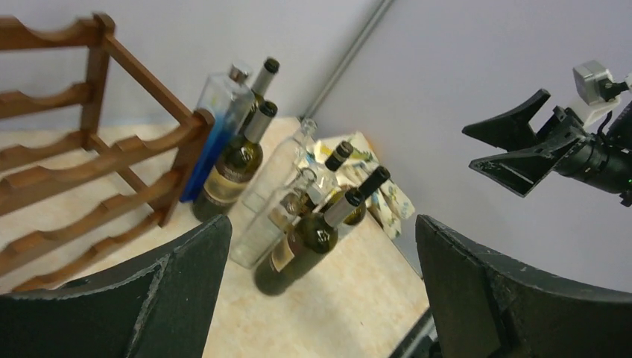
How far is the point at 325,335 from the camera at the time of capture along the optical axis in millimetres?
630

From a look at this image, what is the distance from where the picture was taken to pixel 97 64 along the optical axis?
486 millimetres

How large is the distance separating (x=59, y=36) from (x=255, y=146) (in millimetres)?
295

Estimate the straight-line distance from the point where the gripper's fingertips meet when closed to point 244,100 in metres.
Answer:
0.40

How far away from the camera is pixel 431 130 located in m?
0.89

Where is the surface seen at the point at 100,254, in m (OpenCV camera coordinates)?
(-0.333, 0.114, 0.480)

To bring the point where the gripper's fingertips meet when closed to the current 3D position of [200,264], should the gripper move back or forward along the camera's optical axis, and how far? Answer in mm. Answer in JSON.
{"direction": "back", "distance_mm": 37}

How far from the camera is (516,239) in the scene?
31.71 inches

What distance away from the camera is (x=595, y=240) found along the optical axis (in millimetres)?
709

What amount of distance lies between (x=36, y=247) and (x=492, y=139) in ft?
2.00

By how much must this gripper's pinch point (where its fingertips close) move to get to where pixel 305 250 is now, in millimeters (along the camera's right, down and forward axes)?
(-26, 96, 368)

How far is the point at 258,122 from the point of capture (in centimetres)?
50.1

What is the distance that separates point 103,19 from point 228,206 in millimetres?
345

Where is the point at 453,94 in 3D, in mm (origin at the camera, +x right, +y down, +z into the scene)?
(346, -222, 839)

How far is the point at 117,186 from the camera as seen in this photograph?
589 millimetres

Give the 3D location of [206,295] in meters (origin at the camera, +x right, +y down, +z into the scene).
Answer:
(-0.043, 0.043, 0.119)

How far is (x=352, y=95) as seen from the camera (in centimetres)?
102.7

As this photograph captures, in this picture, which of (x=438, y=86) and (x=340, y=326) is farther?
(x=438, y=86)

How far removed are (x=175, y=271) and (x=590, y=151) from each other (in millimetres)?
505

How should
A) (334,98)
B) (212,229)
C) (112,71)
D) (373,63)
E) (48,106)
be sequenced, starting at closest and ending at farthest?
(212,229)
(48,106)
(112,71)
(373,63)
(334,98)

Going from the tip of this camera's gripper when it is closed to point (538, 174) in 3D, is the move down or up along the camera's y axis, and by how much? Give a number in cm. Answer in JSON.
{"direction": "up", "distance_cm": 2.5}

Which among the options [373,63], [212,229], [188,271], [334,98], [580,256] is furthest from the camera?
[334,98]

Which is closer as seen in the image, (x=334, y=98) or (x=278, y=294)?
(x=278, y=294)

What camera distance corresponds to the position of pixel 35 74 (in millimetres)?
526

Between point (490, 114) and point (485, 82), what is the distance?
0.08 m

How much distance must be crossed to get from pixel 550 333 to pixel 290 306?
0.62 metres

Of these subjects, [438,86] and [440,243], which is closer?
[440,243]
